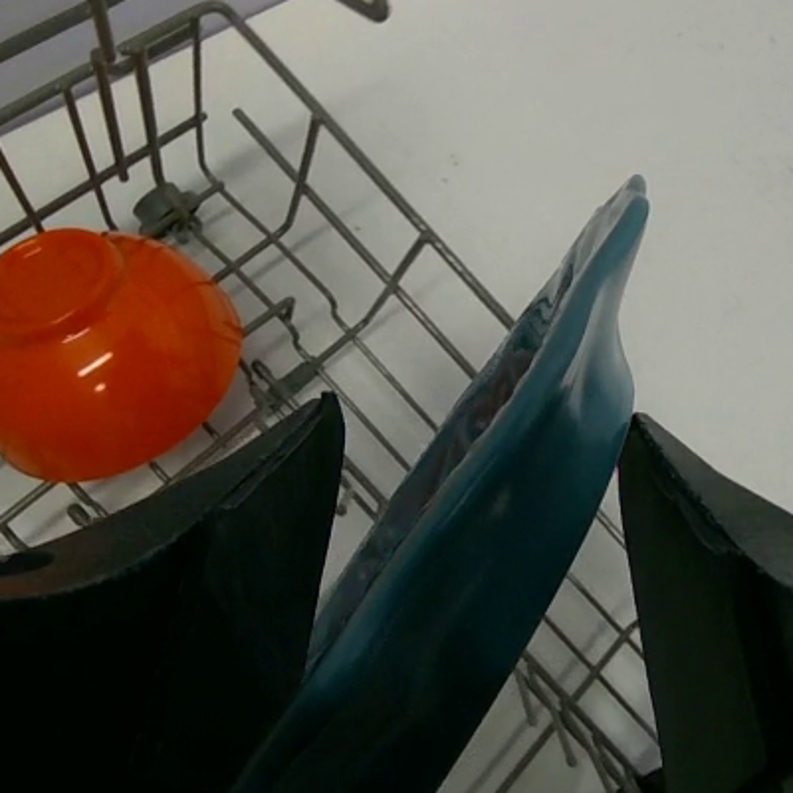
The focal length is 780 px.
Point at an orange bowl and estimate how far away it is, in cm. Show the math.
Location: (98, 338)
Opposite edges: (11, 248), (170, 447)
Size in pixels = sqrt((170 - 11)^2 + (447 - 248)^2) = 255 px
Actual size ≈ 9.7 cm
Depth = focal length * actual size / size in pixels = 780 * 9.7 / 255 = 29.7 cm
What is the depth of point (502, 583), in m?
0.117
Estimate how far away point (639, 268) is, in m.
0.530
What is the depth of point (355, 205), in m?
0.468
